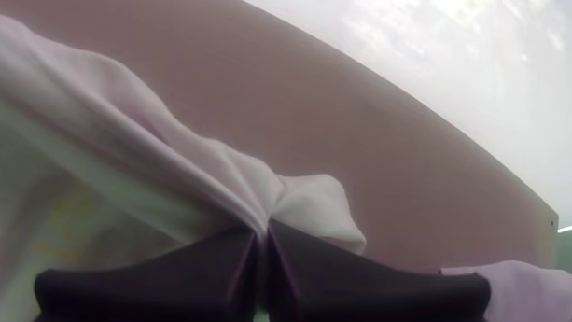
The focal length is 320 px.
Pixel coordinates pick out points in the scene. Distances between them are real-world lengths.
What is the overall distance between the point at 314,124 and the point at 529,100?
32.5 centimetres

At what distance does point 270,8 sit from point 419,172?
19.8cm

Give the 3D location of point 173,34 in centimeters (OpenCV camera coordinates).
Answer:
(-8.8, -10.0, 22.7)

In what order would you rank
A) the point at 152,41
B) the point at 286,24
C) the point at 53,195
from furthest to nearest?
the point at 286,24 > the point at 152,41 > the point at 53,195

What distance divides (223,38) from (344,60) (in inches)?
4.17

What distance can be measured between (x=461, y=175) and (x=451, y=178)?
0.053 ft

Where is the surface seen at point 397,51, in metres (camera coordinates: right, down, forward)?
(0.123, -0.118, 0.323)

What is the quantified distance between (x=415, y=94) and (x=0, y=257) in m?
0.38

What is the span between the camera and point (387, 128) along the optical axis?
259mm

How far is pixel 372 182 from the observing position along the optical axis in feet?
0.79

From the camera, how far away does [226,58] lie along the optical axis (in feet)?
0.77

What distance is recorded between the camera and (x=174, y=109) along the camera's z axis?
0.21m

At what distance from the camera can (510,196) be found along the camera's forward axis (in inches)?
11.43

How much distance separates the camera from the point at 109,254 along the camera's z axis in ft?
0.50

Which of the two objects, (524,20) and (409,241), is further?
(524,20)

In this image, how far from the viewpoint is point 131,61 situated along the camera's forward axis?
210mm

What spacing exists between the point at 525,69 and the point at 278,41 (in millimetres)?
318

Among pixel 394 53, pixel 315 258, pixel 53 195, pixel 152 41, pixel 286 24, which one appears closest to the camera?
pixel 315 258

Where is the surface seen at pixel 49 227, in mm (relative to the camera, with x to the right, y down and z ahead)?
(-138, 42, 149)

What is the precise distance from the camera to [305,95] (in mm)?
245

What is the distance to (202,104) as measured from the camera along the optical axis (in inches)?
8.55

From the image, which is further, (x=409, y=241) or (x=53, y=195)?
(x=409, y=241)

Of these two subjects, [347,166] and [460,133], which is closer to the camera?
[347,166]
